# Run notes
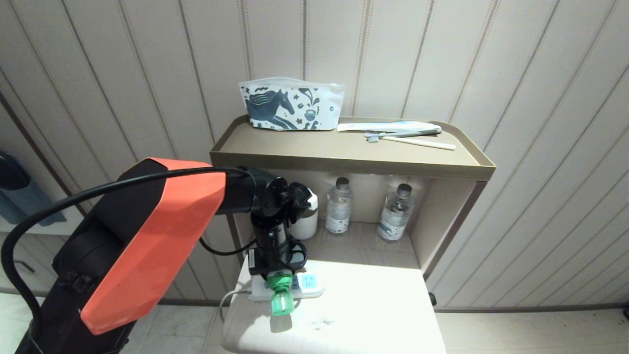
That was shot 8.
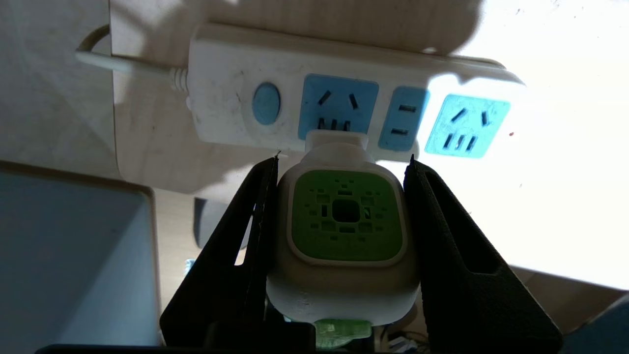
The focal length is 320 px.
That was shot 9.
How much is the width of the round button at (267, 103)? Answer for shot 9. That'd be about 1.3 centimeters.
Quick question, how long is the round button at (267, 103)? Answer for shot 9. around 2.0 centimeters
